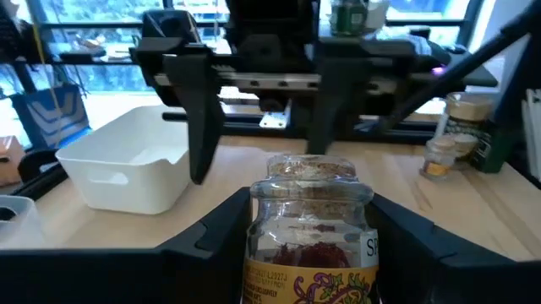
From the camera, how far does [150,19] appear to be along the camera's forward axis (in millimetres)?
2579

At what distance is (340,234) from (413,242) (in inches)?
0.68

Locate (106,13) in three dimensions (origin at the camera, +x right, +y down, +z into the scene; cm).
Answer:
(-171.9, -145.6, 279.2)

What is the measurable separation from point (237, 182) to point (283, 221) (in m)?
0.342

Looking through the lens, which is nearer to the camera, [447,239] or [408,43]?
[447,239]

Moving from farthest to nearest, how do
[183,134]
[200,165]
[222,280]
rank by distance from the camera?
1. [183,134]
2. [200,165]
3. [222,280]

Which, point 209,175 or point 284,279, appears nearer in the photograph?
point 284,279

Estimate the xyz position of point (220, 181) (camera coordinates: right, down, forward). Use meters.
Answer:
(-0.080, 0.040, 0.415)

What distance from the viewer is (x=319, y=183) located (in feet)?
0.246

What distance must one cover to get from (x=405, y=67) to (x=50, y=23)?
3.775m

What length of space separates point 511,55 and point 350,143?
293mm

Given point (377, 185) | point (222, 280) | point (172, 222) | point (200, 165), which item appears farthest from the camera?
point (377, 185)

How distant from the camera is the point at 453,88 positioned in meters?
0.482

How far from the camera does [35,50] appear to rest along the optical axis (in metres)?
1.771

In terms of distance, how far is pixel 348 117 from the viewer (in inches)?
7.32

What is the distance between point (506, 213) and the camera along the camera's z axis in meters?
0.345

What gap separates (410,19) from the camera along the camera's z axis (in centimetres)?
246.1

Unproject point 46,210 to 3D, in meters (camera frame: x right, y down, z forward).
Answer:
(-0.297, 0.073, 0.356)

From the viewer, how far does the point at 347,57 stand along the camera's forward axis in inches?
6.44

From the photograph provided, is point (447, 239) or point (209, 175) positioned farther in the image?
point (209, 175)

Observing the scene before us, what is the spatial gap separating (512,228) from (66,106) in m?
3.107

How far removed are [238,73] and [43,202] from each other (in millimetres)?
364

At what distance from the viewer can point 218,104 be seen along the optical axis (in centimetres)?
19.6
